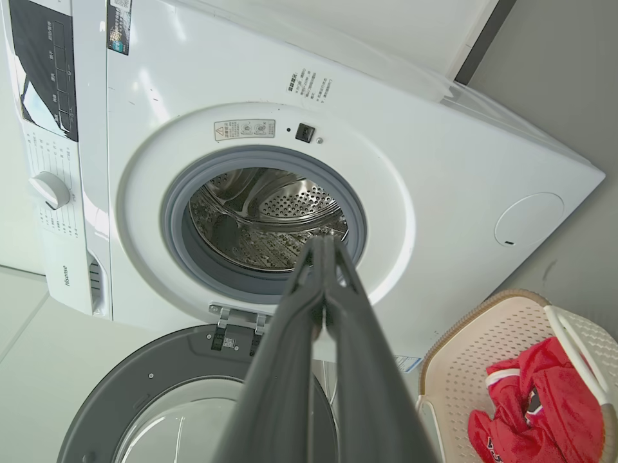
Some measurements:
<question>whats closer to the camera point [89, 354] or point [528, 234]
1) point [89, 354]
2) point [528, 234]</question>
<answer>2)</answer>
<question>How far does point [161, 195] sit from point [107, 168]?
1) 0.037 meters
2) 0.017 meters
3) 0.077 meters
4) 0.008 meters</question>
<answer>3)</answer>
<question>Need depth of point [49, 194] from the camera.
1) 0.455 meters
2) 0.701 meters
3) 0.296 meters</question>
<answer>1)</answer>
